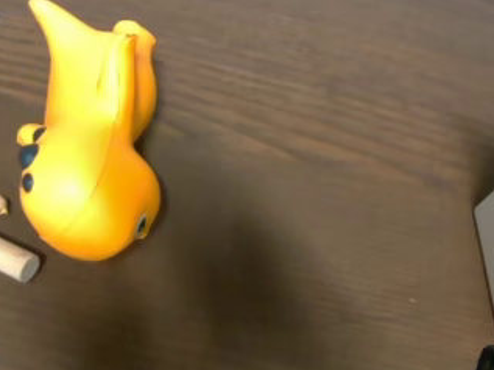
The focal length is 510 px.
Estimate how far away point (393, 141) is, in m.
0.347
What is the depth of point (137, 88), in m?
0.273
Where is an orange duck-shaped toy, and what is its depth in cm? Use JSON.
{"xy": [88, 177], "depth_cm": 22.7}
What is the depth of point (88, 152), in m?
0.232
